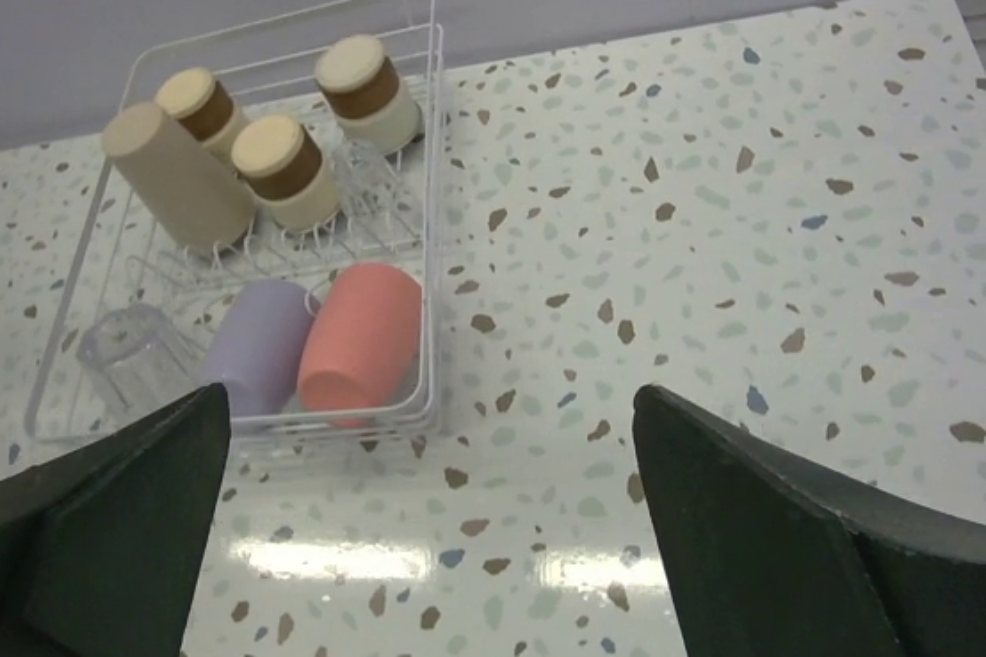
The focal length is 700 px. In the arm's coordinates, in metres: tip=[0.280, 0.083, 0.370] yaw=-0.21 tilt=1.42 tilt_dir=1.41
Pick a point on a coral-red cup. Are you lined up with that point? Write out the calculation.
Coral-red cup: pixel (360, 351)
Where the gripper would land if lowered vertically: (593, 625)
Error right in the image ≈ -0.117 m
Error up in the image ≈ 0.149 m
Image right, in the arm's axes = (cos(yaw), sin(yaw)) = (cos(-0.21), sin(-0.21)) = (0.978, -0.208)
Image up, in the arm's axes = (-sin(yaw), cos(yaw)) = (0.208, 0.978)
Move = error right * image right + error up * image up = -0.117 * (0.978, -0.208) + 0.149 * (0.208, 0.978) = (-0.083, 0.170) m
New position = tip + move = (0.280, 0.083) + (-0.083, 0.170) = (0.197, 0.253) m
Distance to move = sqrt((-0.083)^2 + 0.170^2) = 0.189 m
Lined up (within 0.02 m)? 0.189 >= 0.02, so no
